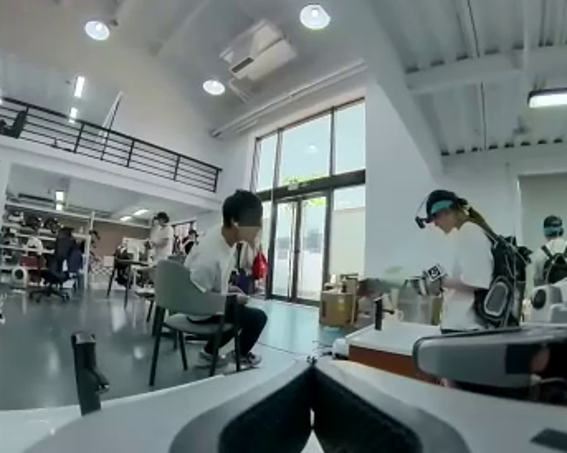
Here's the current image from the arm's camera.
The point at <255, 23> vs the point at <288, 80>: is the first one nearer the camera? Yes
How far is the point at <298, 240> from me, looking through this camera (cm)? 555
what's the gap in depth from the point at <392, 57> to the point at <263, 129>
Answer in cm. 484
